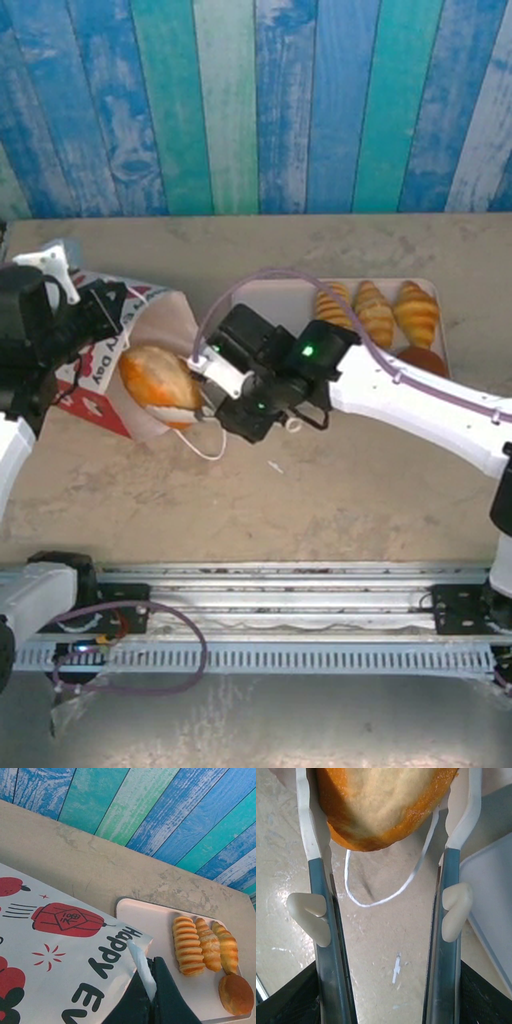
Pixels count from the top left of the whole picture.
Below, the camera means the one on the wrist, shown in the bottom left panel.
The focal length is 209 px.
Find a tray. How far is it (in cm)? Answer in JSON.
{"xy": [139, 914], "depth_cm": 48.7}
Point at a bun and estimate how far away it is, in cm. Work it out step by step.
Pixel: (236, 994)
Opposite edges: (219, 997), (253, 992)
Apparent span = sqrt((253 - 219)^2 + (997 - 992)^2) = 34 px
True span ≈ 8.4 cm
Distance from the camera = focal length * true span / apparent span = 209 * 8.4 / 34 = 51.6 cm
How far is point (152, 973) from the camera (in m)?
0.077
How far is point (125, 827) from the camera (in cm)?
55.5
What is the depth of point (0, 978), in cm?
13.3
